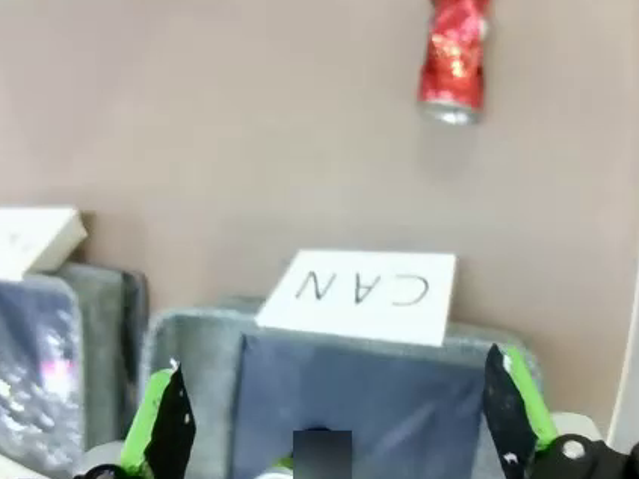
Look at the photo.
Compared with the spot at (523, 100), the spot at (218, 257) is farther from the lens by 6 cm.
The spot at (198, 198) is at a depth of 50 cm.
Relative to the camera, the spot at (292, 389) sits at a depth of 46 cm.
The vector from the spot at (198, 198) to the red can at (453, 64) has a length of 25 cm.
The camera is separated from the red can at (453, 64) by 40 cm.
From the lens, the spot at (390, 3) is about 46 cm away.
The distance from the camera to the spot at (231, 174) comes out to 49 cm.
